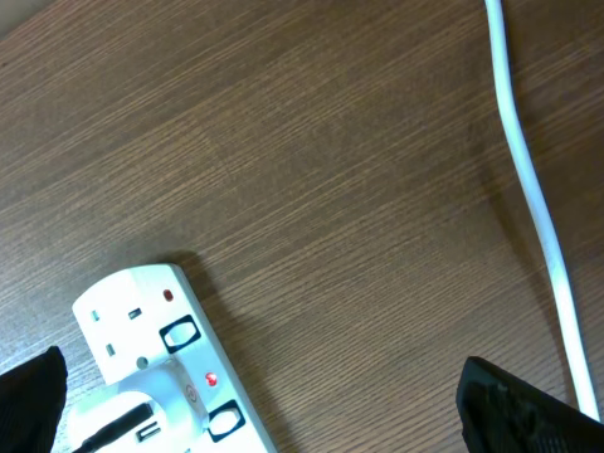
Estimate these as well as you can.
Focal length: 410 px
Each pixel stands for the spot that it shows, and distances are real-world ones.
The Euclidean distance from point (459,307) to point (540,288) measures 0.04 metres.
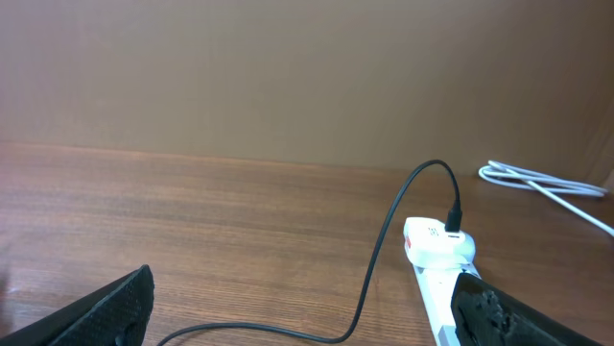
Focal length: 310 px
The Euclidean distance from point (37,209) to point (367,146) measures 0.54 metres.
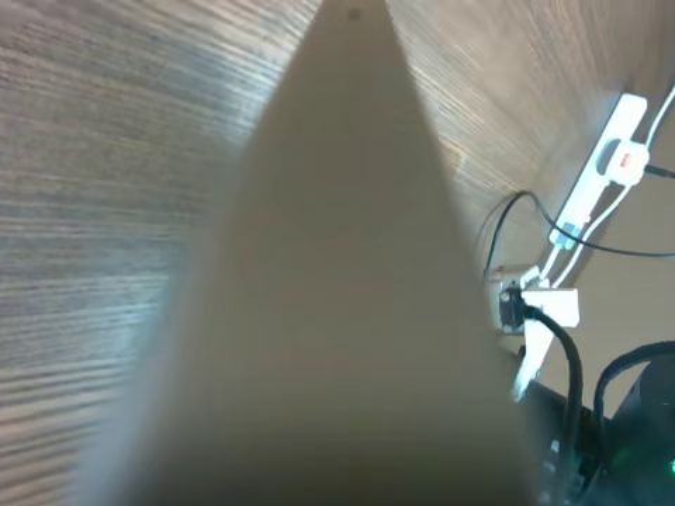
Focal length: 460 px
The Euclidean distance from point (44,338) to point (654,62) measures 0.74 metres.
